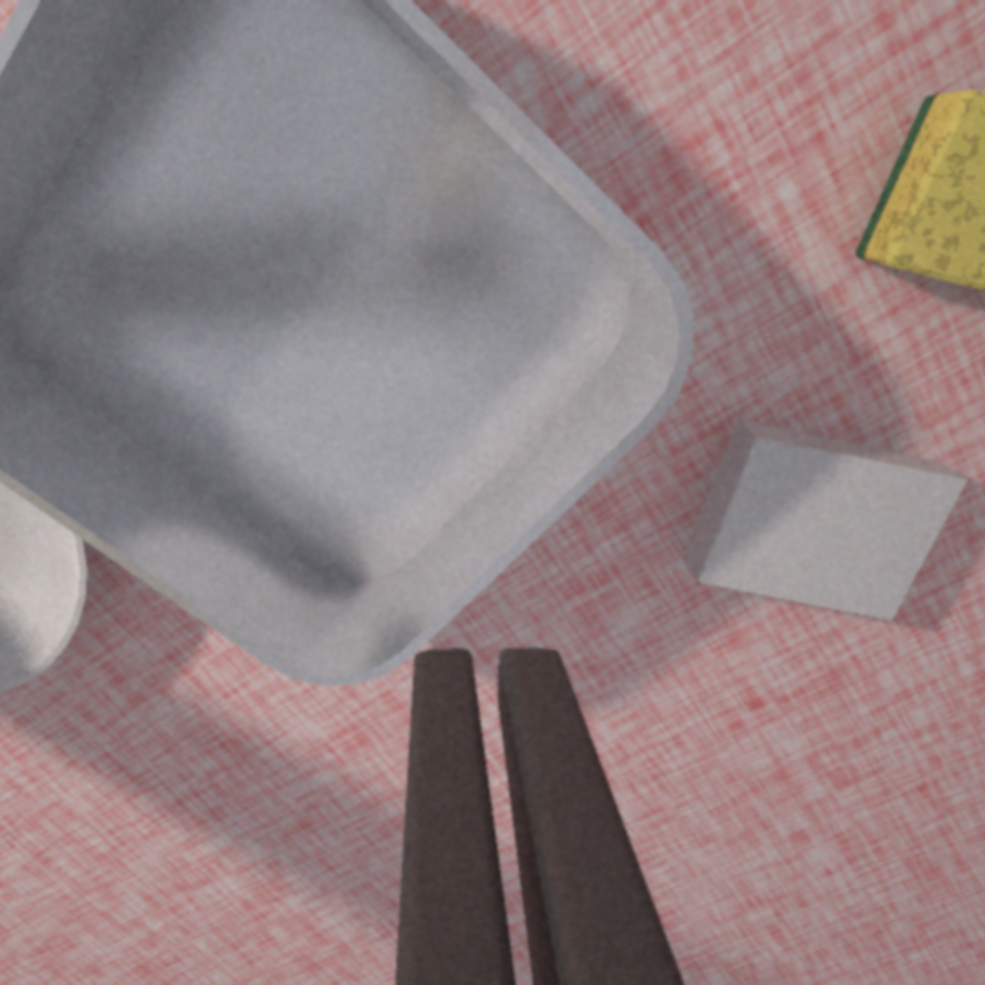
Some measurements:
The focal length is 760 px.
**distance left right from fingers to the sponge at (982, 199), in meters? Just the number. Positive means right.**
0.187

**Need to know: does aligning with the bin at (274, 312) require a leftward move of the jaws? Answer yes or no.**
Yes.

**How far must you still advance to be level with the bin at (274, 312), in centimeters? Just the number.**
22.9

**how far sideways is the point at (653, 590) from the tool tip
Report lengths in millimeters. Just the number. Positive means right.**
105

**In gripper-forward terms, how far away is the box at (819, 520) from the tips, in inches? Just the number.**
7.2

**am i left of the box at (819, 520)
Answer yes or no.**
Yes.

